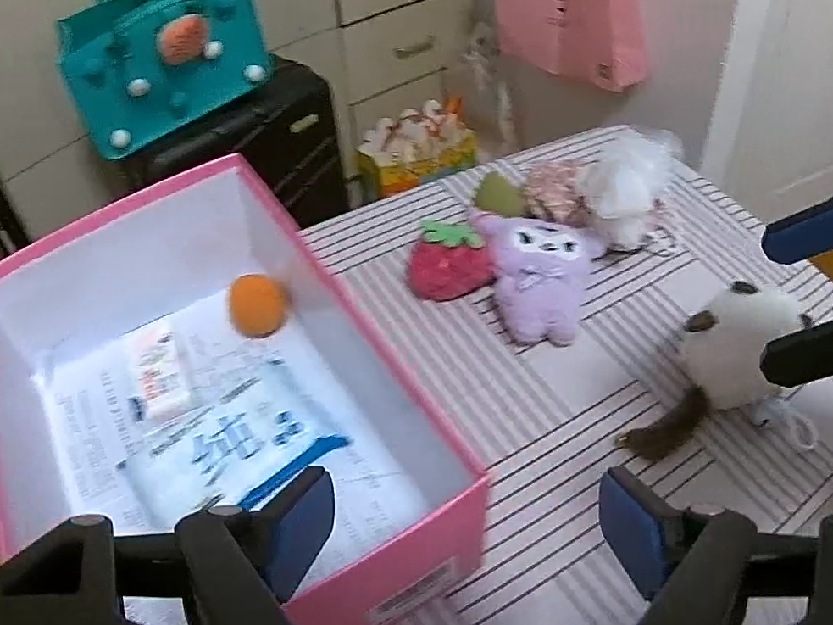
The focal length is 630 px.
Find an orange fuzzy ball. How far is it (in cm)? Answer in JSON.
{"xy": [258, 307], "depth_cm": 40.9}
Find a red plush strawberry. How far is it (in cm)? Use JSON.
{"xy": [447, 263], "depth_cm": 43.0}
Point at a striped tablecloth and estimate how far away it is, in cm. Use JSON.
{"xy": [538, 403], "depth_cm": 39.2}
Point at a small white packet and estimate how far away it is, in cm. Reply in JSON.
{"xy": [161, 373], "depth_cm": 37.5}
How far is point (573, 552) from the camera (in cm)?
32.6
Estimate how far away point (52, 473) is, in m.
0.33
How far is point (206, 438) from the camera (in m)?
0.35
